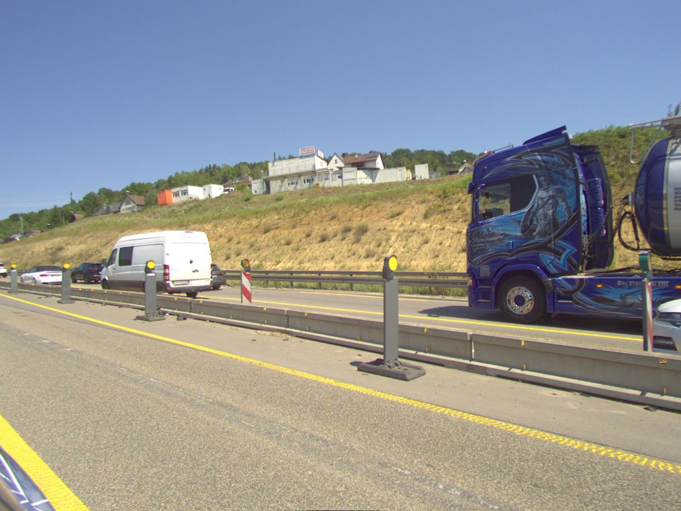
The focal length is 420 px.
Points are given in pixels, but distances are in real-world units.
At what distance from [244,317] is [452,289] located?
870 cm

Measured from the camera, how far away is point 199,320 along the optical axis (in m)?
10.6

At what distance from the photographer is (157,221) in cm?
6357

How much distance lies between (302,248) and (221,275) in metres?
13.9

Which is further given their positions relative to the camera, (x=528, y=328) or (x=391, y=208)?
(x=391, y=208)

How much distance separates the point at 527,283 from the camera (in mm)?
9151

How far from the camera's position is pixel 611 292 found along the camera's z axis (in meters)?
7.94

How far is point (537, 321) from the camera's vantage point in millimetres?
9033

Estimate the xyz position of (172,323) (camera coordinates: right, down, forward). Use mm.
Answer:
(-4051, 1590, 10273)

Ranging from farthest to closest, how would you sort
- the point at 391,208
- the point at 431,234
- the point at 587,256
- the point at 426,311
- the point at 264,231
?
1. the point at 264,231
2. the point at 391,208
3. the point at 431,234
4. the point at 426,311
5. the point at 587,256

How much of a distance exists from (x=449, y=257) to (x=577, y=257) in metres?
12.6

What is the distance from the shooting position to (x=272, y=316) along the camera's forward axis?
872 cm

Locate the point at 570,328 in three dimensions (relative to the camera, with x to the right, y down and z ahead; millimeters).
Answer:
(4573, 1409, 8432)

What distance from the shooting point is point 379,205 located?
30.6 m

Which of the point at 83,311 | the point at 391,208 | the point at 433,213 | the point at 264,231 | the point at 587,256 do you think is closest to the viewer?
the point at 587,256

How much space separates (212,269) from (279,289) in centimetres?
558

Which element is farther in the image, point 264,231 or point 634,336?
point 264,231

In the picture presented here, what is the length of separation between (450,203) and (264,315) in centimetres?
1934

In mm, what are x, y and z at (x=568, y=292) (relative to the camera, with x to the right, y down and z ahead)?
(4622, 726, 8597)

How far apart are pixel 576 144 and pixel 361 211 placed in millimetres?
22790

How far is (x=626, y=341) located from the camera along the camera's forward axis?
7428 millimetres

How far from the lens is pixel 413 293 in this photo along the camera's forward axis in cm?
1621

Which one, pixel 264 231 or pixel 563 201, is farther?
pixel 264 231
